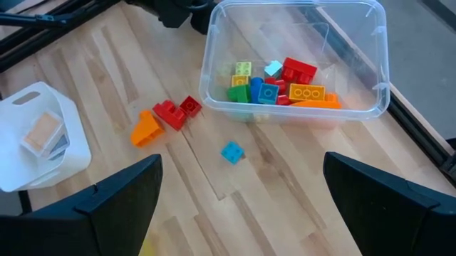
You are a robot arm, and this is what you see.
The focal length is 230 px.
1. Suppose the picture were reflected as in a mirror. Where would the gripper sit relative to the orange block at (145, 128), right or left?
left
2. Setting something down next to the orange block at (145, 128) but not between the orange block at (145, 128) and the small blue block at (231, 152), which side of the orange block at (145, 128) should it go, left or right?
left
